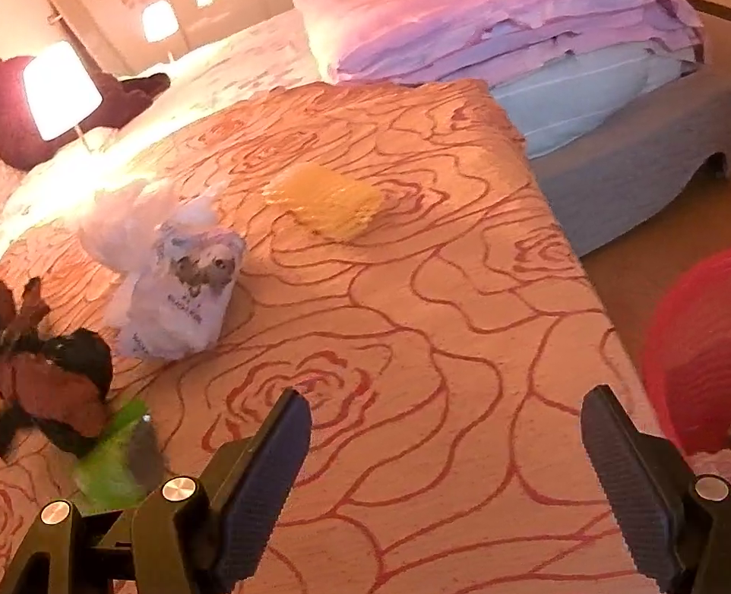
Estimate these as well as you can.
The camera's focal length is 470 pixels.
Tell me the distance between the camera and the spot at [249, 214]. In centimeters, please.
approx. 32.3 centimeters
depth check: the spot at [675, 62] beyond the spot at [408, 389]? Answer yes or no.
yes
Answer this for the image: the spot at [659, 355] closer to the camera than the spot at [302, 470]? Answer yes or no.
no
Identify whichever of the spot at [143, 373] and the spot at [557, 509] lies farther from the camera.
the spot at [143, 373]
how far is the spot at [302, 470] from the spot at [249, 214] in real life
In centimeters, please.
approx. 20.2 centimeters
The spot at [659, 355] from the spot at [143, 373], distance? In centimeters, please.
approx. 27.8 centimeters
